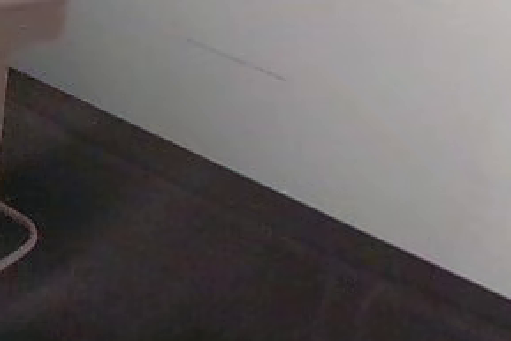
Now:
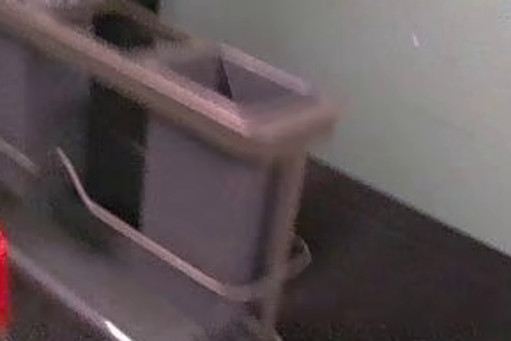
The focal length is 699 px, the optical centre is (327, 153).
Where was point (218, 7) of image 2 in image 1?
out of view
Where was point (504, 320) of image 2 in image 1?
[334, 303]
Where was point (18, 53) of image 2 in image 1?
out of view
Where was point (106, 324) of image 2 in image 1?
out of view
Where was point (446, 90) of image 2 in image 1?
[252, 26]
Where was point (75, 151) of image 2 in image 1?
out of view
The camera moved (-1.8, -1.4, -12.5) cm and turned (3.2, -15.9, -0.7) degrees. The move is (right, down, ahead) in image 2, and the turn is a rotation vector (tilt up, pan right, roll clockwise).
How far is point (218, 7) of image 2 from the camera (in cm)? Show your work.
In image 1: out of view, so can't triangulate
Depth ≈ 100.7 cm
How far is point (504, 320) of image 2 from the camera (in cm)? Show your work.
In image 1: (334, 303)
Lens distortion: small
Without the rotation = (334, 303) rotated by (-3.2, 15.9, 0.7) degrees = (533, 353)
Parallax in y = 353 - 320 = 33 px
Pixels from centre = 353 - 153 = 200 px
Depth = (focal length · move down - pixels from centre · move ahead) / parallax = (699 · (-1.4) - 200 · (-12.5)) / 33 = (-978.6 - (-2500)) / 33 = 1521.4 / 33 = 46.1 cm
